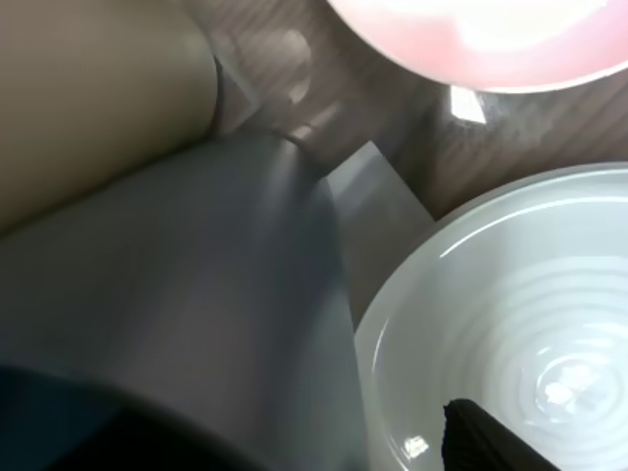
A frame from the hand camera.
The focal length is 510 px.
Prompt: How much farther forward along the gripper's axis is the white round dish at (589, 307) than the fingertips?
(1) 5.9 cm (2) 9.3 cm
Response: 2

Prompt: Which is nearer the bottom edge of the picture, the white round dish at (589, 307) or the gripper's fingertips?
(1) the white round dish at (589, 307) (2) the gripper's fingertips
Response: 2

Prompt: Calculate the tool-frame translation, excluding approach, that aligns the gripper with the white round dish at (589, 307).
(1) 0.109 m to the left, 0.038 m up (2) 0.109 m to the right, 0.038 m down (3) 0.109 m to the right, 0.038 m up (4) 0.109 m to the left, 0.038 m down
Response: 2

